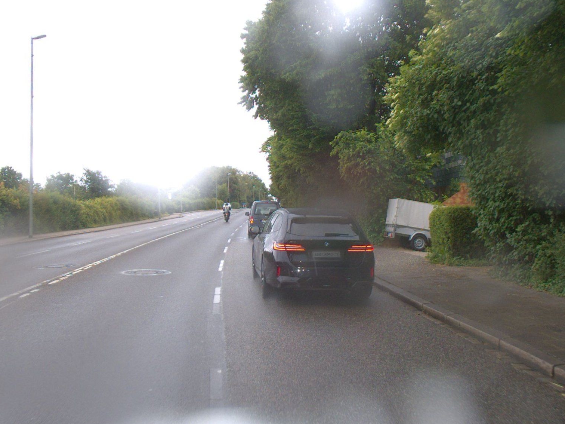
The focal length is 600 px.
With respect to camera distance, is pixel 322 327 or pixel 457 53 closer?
pixel 322 327

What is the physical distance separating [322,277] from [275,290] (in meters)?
0.74

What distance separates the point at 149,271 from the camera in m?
14.3

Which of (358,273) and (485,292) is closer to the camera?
(358,273)

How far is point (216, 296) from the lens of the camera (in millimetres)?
10545

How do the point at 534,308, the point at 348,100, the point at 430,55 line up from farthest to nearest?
the point at 348,100 > the point at 430,55 > the point at 534,308

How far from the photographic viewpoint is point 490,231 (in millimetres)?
11640

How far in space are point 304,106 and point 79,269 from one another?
16.7 metres

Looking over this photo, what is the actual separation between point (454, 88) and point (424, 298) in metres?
4.39

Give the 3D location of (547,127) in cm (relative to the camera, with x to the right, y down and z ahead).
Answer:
(427, -130, 989)

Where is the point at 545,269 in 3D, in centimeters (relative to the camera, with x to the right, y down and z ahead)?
(437, 91, 1022)

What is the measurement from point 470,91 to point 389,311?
14.7 feet

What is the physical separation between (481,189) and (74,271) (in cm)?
907

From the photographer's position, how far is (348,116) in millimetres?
28054

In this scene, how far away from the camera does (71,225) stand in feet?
138

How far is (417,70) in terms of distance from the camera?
12.3 metres

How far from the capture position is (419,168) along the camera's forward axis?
24220 mm

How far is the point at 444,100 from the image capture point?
11.1 m

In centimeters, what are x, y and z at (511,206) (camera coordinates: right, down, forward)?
(414, -9, 1106)

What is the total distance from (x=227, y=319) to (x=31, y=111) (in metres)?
26.8

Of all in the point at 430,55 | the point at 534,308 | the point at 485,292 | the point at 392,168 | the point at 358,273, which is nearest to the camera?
the point at 534,308

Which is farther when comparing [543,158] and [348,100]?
[348,100]

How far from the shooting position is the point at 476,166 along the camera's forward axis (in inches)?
464
